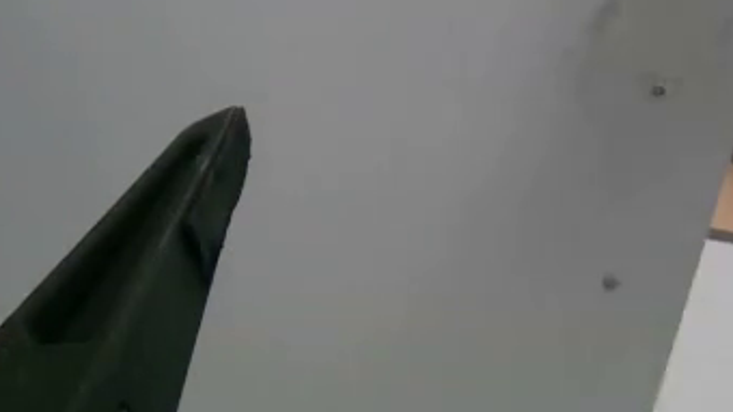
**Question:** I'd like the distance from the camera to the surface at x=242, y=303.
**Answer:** 0.402 metres

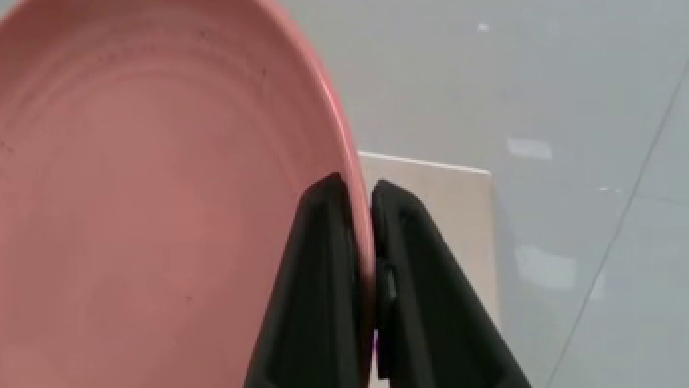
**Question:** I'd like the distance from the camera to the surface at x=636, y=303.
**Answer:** 0.850 metres

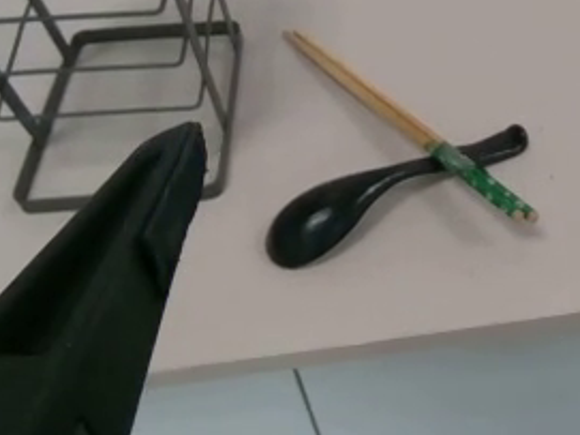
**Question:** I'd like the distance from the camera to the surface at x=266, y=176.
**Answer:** 0.423 metres

